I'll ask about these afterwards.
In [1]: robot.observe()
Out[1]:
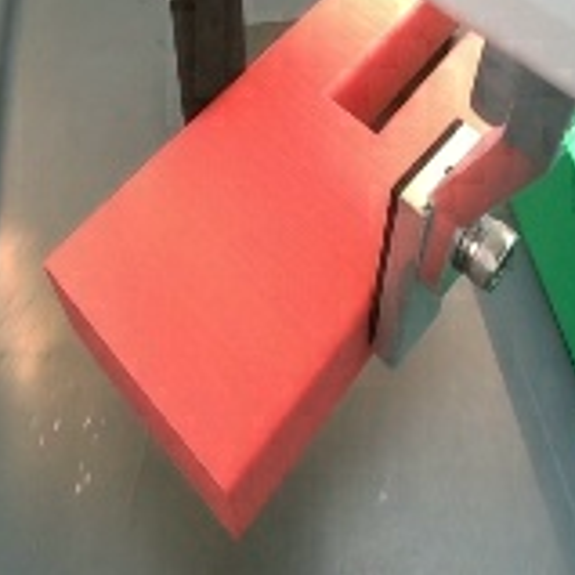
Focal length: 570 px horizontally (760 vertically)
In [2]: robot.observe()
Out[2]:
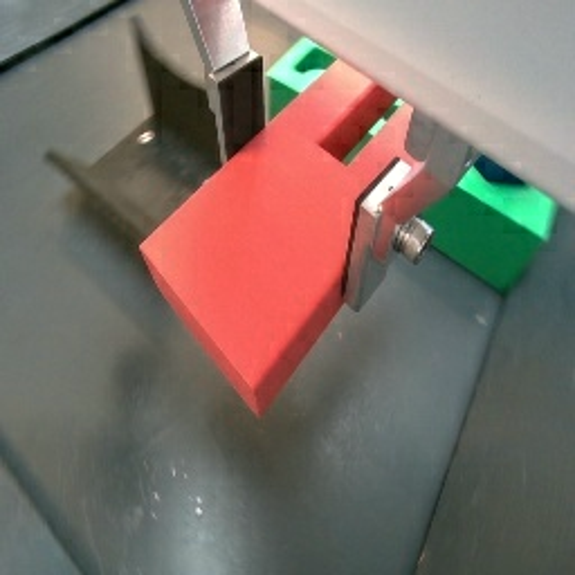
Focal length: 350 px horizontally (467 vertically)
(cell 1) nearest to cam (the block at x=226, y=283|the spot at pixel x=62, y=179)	block at x=226, y=283
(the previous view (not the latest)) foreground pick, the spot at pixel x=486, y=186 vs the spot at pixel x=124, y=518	spot at pixel x=486, y=186
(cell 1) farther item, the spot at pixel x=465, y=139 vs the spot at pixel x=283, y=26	spot at pixel x=283, y=26
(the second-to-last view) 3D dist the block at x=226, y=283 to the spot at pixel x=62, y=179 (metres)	0.201
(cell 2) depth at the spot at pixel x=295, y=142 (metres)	0.162
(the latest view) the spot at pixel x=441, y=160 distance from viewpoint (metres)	0.099
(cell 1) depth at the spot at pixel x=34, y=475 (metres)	0.225
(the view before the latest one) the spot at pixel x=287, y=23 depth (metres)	0.361
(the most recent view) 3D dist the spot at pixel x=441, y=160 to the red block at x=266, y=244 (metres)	0.066
